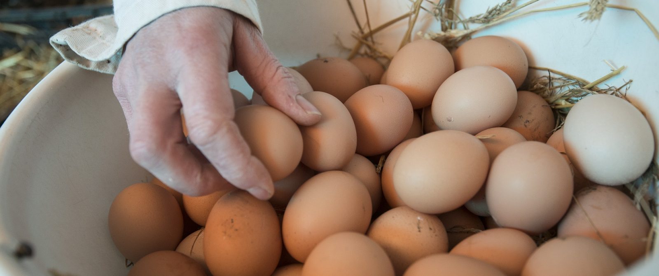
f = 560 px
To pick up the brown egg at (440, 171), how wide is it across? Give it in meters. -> 0.044 m
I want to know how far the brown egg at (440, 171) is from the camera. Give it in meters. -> 0.303 m
